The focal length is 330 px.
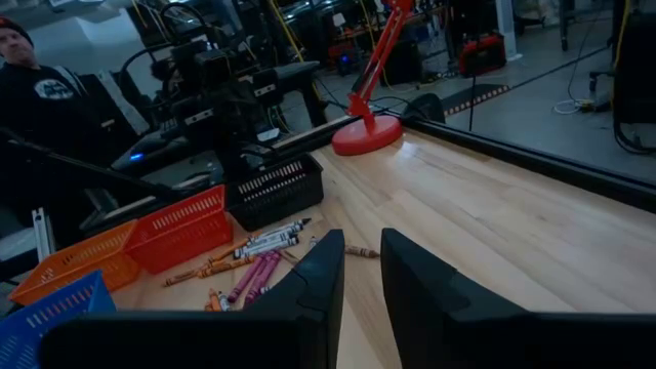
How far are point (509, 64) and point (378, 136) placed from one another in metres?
4.101

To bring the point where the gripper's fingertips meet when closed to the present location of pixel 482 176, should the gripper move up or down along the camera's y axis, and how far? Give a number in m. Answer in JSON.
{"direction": "up", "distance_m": 0.030}

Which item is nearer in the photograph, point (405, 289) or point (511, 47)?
point (405, 289)

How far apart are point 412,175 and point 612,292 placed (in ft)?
0.955

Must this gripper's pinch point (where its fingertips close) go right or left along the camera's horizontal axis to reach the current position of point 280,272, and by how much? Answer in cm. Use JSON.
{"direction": "left", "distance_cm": 7.1}

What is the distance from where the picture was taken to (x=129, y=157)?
107.6 centimetres

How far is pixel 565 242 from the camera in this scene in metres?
0.295

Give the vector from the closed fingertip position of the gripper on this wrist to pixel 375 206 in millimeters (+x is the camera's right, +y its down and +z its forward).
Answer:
(50, 10, 348)

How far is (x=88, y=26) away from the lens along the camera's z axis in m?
2.454

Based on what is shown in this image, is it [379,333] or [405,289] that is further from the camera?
[379,333]

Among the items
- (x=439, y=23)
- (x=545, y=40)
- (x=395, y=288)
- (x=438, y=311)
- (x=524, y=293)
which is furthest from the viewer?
(x=545, y=40)

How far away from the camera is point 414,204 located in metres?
0.432

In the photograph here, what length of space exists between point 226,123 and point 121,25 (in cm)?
275.3

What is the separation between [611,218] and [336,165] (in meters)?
0.420

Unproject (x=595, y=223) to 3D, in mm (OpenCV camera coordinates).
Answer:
(242, 35, 303)

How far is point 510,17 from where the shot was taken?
3656 mm

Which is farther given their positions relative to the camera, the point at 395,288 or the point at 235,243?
the point at 235,243

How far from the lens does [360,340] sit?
0.896 ft

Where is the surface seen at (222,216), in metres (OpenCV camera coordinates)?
(-0.156, 0.045, 0.478)

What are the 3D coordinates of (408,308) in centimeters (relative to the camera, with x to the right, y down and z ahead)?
(1.9, 3.1, 8.3)

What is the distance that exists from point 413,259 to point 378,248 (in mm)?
298

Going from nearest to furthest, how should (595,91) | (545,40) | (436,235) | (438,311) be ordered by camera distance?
1. (438,311)
2. (436,235)
3. (595,91)
4. (545,40)

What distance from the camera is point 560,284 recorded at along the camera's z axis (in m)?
0.259

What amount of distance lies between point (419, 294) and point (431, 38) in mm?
4306

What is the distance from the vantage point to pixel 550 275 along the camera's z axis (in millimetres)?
270

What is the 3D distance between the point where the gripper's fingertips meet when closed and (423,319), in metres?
0.039

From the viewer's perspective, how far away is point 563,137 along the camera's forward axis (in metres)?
2.176
